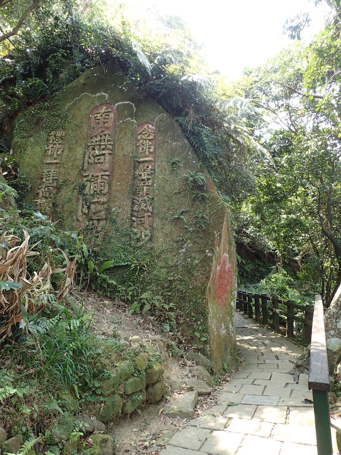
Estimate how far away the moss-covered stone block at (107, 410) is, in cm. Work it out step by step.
Edge pixels: (93, 415), (122, 398)
Actual span ≈ 30.7 cm
Span in pixels = √((122 − 93)² + (415 − 398)²) = 34 px
Focal length ≈ 300 px
Distance from the camera = focal length × actual span / span in pixels = 300 × 30.7 / 34 = 270.9 cm
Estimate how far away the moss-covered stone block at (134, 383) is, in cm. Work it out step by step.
Edge pixels: (123, 388), (146, 380)
Actual span ≈ 24.9 cm
Span in pixels = √((146 − 123)² + (388 − 380)²) = 24 px
Distance from the camera = focal length × actual span / span in pixels = 300 × 24.9 / 24 = 311.2 cm
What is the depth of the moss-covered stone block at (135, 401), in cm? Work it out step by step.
Edge pixels: (121, 413), (146, 391)
Actual span ≈ 33.1 cm
Span in pixels = √((146 − 121)² + (413 − 391)²) = 33 px
Distance from the camera = focal length × actual span / span in pixels = 300 × 33.1 / 33 = 300.9 cm
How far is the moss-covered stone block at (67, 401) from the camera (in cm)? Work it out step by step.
Edge pixels: (60, 391), (76, 412)
Actual span ≈ 22.1 cm
Span in pixels = √((76 − 60)² + (412 − 391)²) = 26 px
Distance from the camera = focal length × actual span / span in pixels = 300 × 22.1 / 26 = 255.0 cm
